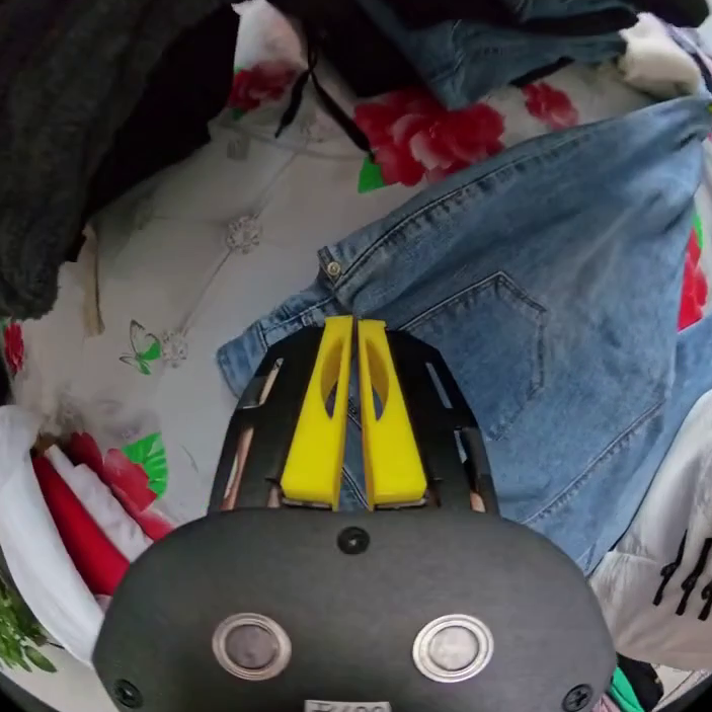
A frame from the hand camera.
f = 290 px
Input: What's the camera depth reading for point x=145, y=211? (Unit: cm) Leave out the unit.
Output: 22
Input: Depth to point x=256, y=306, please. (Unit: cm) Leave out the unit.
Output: 24
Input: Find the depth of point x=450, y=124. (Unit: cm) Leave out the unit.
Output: 22
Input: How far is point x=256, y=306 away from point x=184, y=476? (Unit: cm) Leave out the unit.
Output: 20
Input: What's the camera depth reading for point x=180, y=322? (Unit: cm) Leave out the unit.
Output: 24
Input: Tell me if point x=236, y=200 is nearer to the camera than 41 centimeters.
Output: Yep.
